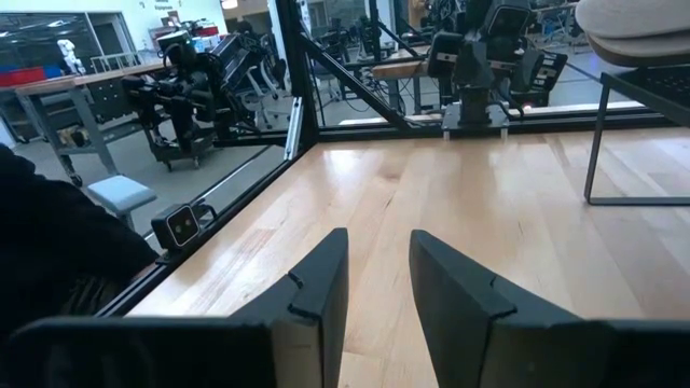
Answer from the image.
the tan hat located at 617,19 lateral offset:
0.225 m right
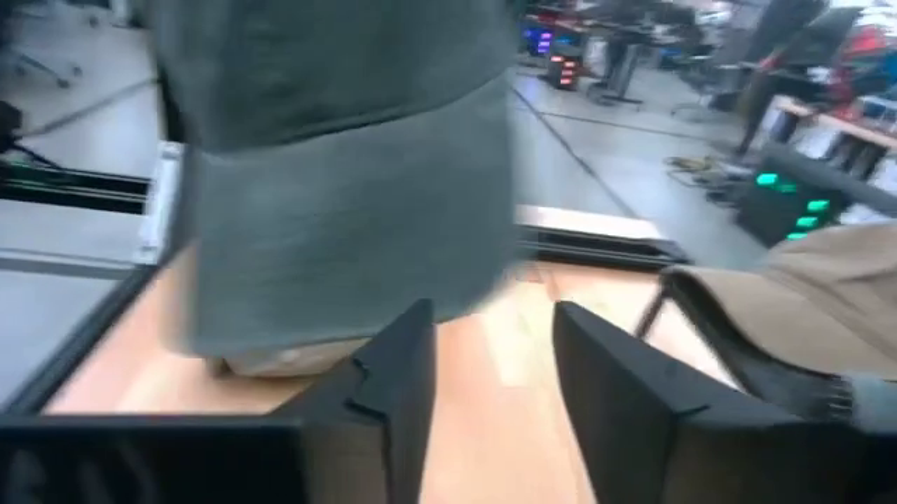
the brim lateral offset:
0.224 m right
